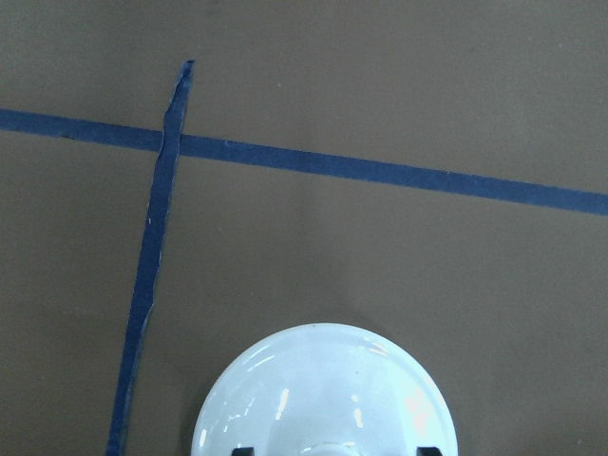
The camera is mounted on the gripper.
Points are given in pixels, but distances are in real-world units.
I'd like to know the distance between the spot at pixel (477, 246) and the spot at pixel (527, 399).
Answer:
70 mm.
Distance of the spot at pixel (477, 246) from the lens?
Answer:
198 mm.
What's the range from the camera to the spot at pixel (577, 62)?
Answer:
207 mm.
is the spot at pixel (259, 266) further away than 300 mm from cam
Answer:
No.
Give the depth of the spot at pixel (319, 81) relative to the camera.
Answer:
202 mm.
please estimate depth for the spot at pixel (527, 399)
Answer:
193 mm.
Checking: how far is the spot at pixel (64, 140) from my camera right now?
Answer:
197 mm.
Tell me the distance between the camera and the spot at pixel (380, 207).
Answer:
198 mm.
